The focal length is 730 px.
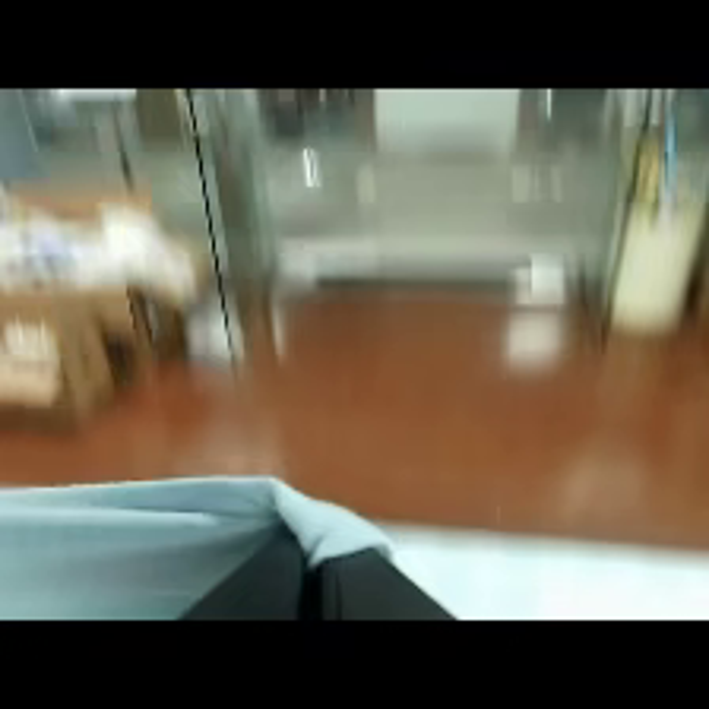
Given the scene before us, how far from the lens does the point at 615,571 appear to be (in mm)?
862

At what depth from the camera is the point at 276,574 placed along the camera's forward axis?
15.3 centimetres

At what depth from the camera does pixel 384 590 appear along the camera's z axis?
145mm

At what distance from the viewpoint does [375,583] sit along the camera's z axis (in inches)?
5.86

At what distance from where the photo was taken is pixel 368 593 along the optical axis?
0.473 feet

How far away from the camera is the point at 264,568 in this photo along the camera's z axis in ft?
0.520
